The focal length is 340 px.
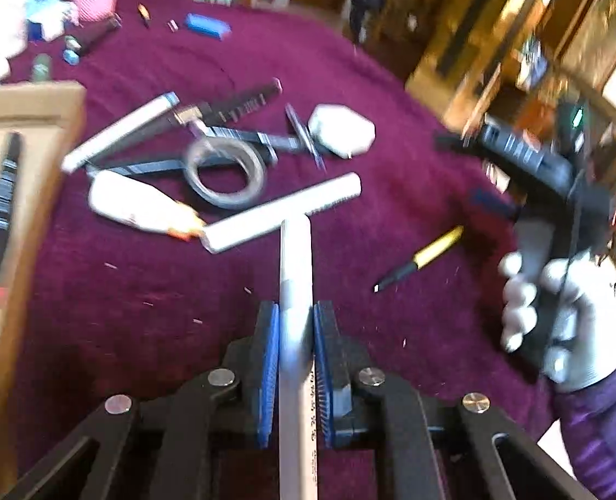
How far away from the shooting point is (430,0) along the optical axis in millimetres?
2726

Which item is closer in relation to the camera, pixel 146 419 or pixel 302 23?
pixel 146 419

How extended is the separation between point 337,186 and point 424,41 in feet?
11.253

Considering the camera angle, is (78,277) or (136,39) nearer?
(78,277)

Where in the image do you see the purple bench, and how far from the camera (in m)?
(122,291), 0.163 m

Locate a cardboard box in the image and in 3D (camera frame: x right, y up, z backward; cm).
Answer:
(40, 204), at (-15.1, 2.2, -14.5)

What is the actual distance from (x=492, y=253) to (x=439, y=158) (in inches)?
6.01

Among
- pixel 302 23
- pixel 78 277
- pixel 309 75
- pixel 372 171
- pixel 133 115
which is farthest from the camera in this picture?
pixel 302 23

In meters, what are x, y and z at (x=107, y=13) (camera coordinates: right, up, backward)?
(-0.327, 0.377, -0.374)

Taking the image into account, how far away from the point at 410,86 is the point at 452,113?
1.380 feet

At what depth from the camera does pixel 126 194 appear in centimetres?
17.2

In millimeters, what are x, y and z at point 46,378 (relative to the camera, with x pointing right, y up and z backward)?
(-124, -66, -118)

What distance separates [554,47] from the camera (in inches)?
77.16

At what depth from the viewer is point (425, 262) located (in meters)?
0.255

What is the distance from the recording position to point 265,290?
19.7cm

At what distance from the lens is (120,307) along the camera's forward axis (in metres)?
0.157

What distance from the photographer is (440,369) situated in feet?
0.657

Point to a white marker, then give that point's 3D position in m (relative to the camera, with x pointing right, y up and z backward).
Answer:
[296, 336], at (-0.004, -0.031, -0.119)

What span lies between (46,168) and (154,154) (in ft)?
0.319

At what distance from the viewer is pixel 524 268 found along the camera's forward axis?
0.215 m
